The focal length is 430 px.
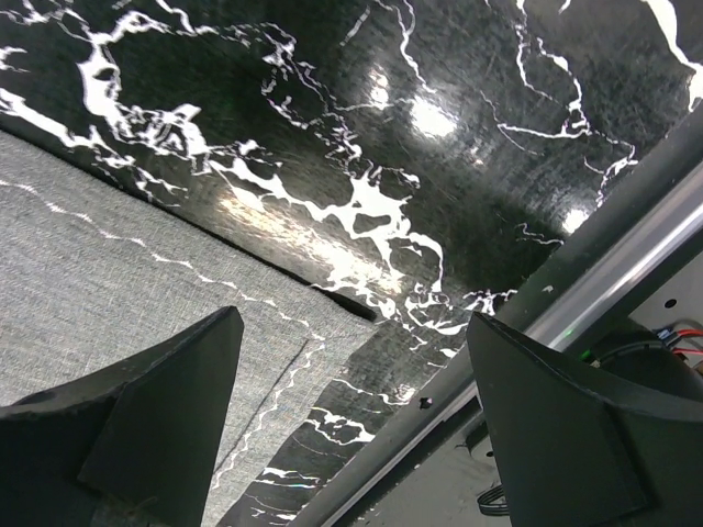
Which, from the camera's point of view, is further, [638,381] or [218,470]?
[218,470]

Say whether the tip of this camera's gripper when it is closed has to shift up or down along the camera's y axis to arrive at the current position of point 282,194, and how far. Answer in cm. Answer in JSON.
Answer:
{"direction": "up", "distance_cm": 5.2}

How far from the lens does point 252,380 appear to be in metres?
0.24

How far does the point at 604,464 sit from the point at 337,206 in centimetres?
14.7

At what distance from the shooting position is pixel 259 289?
21.4 cm

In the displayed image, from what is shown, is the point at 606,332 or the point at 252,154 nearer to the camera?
the point at 252,154

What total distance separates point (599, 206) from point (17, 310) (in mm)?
288

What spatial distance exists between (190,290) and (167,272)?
14 mm

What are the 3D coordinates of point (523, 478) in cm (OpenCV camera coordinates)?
(4.0, 5.1, 10.3)

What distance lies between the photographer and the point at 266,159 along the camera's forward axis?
0.593ft

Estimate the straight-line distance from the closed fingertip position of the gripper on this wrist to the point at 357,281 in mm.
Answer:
68

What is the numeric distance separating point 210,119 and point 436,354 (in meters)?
0.17

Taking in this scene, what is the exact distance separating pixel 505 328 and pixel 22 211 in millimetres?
201

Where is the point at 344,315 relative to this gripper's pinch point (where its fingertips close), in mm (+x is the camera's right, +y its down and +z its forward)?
(-4, 5, 77)

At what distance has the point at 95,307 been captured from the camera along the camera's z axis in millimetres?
212

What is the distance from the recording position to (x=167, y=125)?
0.560ft

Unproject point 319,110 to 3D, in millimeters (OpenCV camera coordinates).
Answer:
(-15, -63, 172)

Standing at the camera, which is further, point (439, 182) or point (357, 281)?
point (357, 281)

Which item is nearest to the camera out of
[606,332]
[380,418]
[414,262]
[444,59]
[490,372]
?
[490,372]

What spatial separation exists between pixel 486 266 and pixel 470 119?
74mm

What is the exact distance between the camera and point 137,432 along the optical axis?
83mm

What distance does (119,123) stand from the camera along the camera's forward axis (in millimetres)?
169

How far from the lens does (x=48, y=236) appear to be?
7.54 inches

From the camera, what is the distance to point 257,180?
0.607 ft

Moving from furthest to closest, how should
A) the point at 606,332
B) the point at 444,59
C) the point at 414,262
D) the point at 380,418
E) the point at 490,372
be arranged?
the point at 380,418
the point at 606,332
the point at 414,262
the point at 444,59
the point at 490,372

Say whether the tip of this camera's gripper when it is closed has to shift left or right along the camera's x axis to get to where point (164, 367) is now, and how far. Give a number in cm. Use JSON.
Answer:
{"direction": "left", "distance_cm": 4.1}

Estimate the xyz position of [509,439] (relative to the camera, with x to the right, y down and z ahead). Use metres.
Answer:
(0.040, 0.045, 0.112)
